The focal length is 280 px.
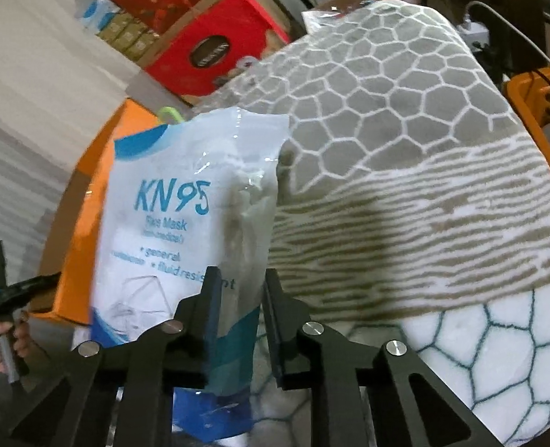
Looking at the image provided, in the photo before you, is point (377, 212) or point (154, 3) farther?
point (154, 3)

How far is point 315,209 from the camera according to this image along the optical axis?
0.184 metres

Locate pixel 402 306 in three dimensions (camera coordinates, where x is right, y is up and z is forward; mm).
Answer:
(66, -43, 125)

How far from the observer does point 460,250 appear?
0.118 meters

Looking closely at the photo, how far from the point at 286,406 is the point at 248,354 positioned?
0.164 feet

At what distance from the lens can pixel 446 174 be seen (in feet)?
0.449

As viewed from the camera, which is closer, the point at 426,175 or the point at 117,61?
the point at 426,175

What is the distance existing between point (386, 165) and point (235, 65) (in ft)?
1.931

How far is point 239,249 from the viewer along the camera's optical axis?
0.398 ft

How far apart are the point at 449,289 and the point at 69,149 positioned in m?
0.649

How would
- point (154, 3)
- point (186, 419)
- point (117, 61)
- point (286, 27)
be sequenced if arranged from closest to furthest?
point (186, 419)
point (154, 3)
point (117, 61)
point (286, 27)

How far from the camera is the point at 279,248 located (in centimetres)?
18.8

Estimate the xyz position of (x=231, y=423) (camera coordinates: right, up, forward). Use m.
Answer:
(-0.019, -0.105, 0.114)

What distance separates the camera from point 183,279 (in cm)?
12.5

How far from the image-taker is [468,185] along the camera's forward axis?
0.416 feet

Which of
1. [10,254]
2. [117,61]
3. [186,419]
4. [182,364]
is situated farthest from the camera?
[117,61]

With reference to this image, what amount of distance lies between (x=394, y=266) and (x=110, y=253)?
0.173m

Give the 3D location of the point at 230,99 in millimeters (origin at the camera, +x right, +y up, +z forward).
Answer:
(-53, 156, 319)

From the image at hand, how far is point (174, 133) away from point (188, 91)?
2.030ft

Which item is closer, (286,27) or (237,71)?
(237,71)

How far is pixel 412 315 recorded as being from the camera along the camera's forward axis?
0.120 metres

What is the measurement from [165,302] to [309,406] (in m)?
0.097

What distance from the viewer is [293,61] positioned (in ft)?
0.908
